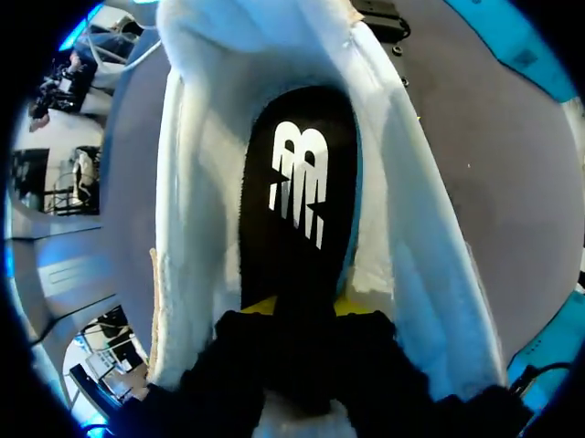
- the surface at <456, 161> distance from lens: 103mm
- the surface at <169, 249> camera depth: 50mm
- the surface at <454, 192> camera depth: 106mm
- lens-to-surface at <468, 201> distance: 104mm
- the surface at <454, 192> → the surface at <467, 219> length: 24mm
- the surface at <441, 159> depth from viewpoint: 106mm
